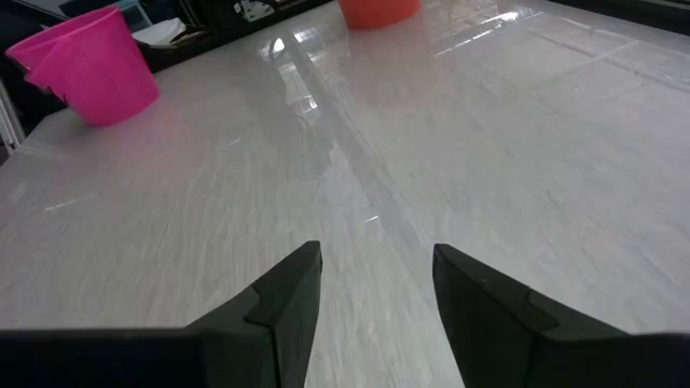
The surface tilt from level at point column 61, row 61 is 75 degrees.
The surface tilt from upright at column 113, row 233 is 90 degrees.
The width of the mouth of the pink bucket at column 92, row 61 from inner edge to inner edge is 138 mm.
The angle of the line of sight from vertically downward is 48 degrees.
